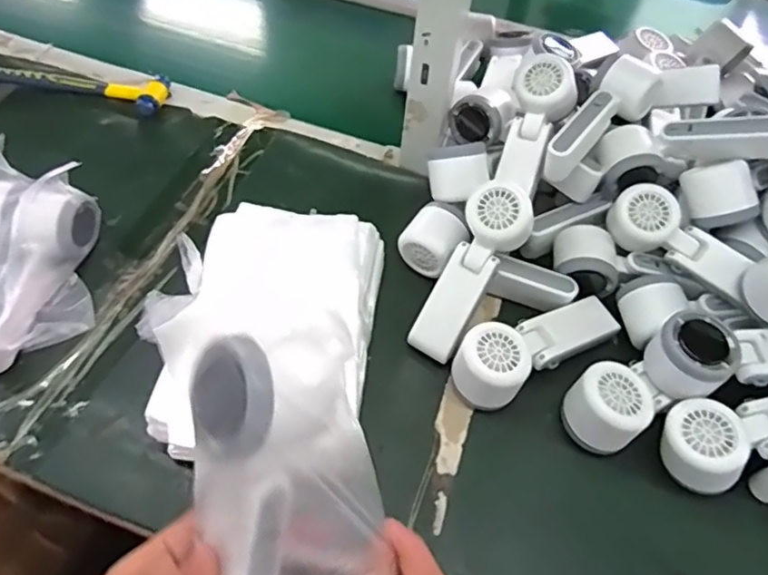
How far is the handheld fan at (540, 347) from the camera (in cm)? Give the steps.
Opposite edges: (455, 389), (597, 298)
Real size ≈ 14.7 cm
Apparent size = √((597 - 455)² + (389 - 298)²) = 169 px
Focal length ≈ 590 px
Depth = focal length × real size / apparent size = 590 × 14.7 / 169 = 51.3 cm
